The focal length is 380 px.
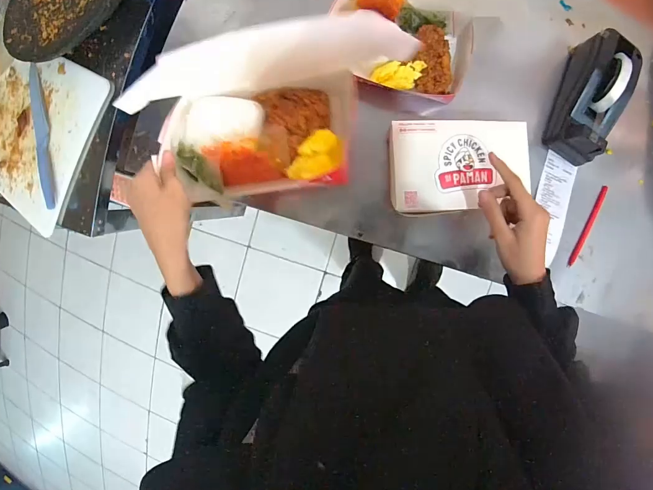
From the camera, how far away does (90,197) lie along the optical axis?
559 mm

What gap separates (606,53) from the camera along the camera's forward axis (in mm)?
364

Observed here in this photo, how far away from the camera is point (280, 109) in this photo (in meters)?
0.38

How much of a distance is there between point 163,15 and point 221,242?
99.7 centimetres

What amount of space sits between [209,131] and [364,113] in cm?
22.6

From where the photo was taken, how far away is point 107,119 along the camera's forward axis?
54.7 centimetres

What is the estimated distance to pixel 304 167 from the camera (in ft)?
1.23

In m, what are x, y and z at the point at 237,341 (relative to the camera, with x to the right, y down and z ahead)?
(-0.093, 0.100, 0.381)

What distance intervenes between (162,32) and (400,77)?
0.40 m

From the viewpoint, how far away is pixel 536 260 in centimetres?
34.1

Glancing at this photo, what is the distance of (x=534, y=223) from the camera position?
0.33 meters

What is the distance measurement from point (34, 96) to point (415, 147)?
708mm

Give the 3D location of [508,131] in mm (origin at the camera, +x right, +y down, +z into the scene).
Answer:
(224, -141, 420)

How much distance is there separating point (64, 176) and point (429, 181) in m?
0.60

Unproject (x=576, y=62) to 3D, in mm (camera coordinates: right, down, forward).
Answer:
(356, -266, 418)

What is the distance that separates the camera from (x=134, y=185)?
1.125ft

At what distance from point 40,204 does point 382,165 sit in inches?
24.05

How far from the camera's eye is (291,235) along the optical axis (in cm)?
140.0
